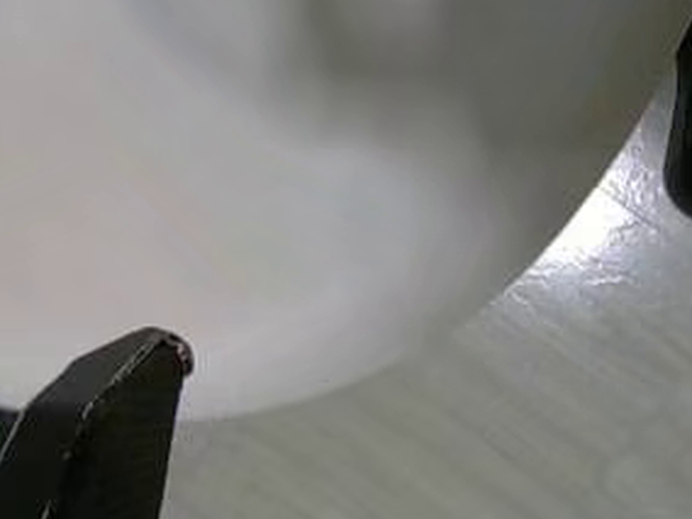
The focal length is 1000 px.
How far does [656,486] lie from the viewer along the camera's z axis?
628mm

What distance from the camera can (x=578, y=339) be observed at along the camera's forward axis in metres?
0.613

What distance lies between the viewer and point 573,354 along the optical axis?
616 millimetres

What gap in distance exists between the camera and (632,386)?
2.018ft

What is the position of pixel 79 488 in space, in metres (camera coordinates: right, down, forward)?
(-0.021, 0.019, 0.082)

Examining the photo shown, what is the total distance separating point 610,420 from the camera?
24.51 inches

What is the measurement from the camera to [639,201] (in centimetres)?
58.3

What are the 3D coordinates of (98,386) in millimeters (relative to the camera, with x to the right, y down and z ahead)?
(-22, 11, 90)

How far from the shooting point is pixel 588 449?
629 millimetres

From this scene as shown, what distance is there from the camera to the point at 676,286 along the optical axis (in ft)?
1.944

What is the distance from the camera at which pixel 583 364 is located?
2.022ft

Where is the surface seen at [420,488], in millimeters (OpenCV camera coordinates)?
(50, 152, 660)
